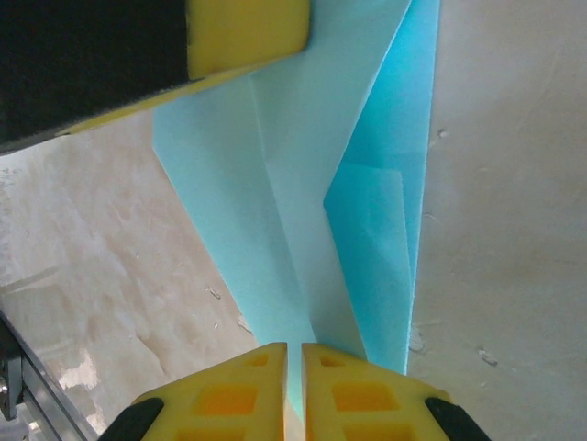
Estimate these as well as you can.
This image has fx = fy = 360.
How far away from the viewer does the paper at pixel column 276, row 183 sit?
10.1 cm

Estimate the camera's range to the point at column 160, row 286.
14.8 cm

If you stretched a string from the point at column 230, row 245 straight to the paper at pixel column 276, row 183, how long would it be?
2.9 cm

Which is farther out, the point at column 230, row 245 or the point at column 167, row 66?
the point at column 230, row 245

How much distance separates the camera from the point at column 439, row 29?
7.2 cm

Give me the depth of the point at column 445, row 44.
7.2 cm

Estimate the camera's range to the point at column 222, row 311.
12.5 cm

